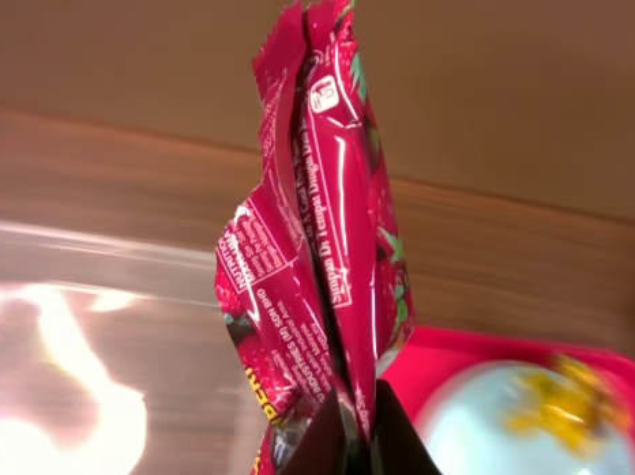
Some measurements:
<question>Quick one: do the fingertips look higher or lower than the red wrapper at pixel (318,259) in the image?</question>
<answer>lower</answer>
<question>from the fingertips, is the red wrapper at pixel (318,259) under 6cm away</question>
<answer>yes</answer>
